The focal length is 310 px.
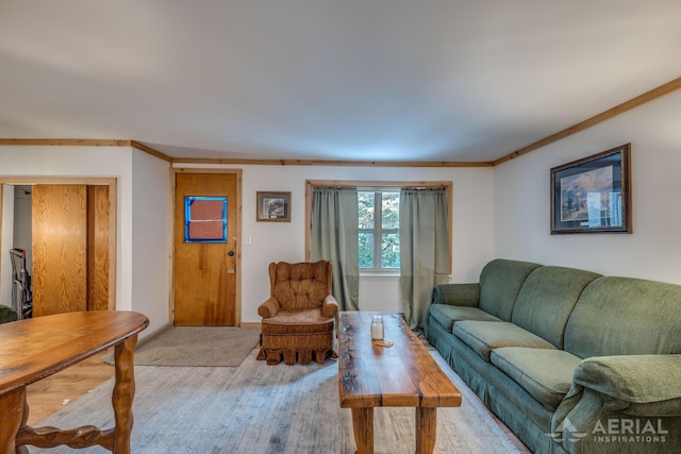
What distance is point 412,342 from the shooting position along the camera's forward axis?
7.72 feet

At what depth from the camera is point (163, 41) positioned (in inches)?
64.1

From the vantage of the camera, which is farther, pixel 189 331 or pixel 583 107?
pixel 189 331

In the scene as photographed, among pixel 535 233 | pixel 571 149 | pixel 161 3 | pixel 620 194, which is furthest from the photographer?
pixel 535 233

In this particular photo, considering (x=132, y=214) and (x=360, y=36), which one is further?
(x=132, y=214)

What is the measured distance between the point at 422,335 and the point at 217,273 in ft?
9.42

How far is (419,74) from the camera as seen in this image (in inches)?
76.7

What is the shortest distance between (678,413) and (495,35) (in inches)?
77.9

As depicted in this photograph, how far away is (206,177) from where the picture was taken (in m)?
4.29

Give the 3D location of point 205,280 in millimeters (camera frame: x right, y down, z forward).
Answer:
(-1836, 726, 4258)

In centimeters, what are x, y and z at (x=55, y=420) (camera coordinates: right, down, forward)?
(-201, 137, 221)

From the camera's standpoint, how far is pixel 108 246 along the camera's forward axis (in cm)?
388

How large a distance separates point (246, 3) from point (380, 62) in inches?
30.9

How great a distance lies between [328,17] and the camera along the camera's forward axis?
1.43 meters

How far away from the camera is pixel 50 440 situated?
167 centimetres

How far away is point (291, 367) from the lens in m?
3.09

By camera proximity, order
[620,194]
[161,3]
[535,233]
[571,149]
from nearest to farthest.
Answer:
[161,3] → [620,194] → [571,149] → [535,233]

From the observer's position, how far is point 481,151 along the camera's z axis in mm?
3793

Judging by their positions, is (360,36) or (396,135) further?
(396,135)

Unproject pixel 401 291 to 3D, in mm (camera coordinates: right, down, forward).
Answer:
(846, 897, 4316)

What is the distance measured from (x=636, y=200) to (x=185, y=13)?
10.2 ft

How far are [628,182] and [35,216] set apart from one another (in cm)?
608

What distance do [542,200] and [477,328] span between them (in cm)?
165
